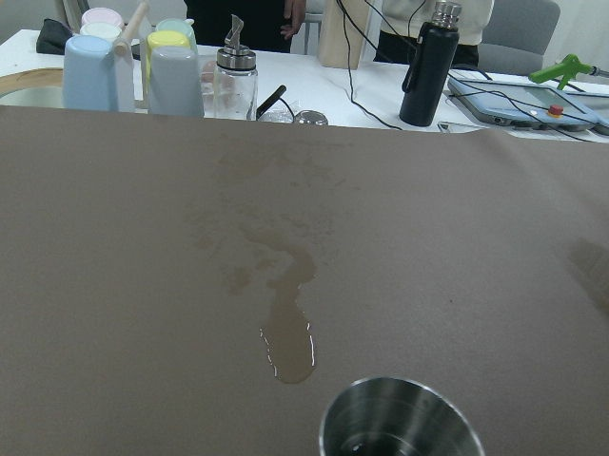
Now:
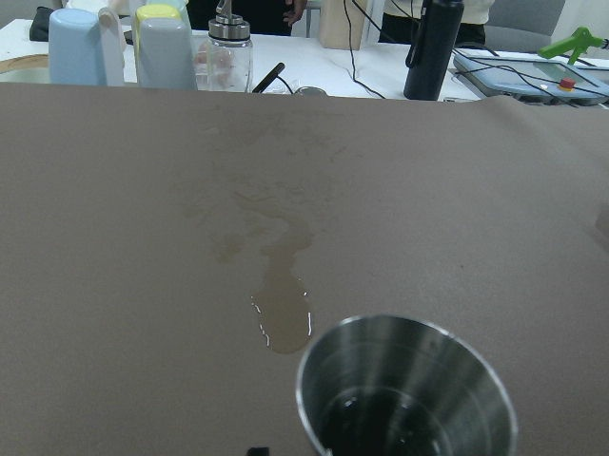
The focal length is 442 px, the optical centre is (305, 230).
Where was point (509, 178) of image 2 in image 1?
[497, 212]
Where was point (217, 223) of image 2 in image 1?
[227, 255]
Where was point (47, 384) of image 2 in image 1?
[79, 410]
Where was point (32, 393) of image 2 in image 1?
[67, 419]
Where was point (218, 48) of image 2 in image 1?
[224, 74]
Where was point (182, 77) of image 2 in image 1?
[190, 103]
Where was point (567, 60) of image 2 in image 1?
[557, 84]
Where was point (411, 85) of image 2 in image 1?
[407, 110]
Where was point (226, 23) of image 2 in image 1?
[234, 54]
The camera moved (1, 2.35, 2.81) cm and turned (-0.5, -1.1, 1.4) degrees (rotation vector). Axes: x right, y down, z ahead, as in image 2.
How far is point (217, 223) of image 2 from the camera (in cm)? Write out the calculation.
Match in image 1: (227, 255)
Lens distortion: small
Without the rotation = (227, 255) rotated by (0.5, 1.1, -1.4) degrees = (236, 253)
Disparity in y = 253 - 223 = 30 px
Pixels from centre = 253 - 230 = 23 px
Depth = (focal length * move down - pixels from centre * move ahead) / disparity = (442 * 2.35 - 23 * 2.81) / 30 = (1038.7 - 64.63) / 30 = 974.07 / 30 = 32.5 cm
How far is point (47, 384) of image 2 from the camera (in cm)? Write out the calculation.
Match in image 1: (79, 410)
Lens distortion: small
Without the rotation = (79, 410) rotated by (0.5, 1.1, -1.4) degrees = (95, 409)
Disparity in x = 95 - 47 = 48 px
Pixels from centre = 95 - 305 = -210 px
Depth = (focal length * move right - pixels from centre * move ahead) / disparity = (442 * 1 - (-210) * 2.81) / 48 = (442 - (-590.1)) / 48 = 1032.1 / 48 = 21.5 cm
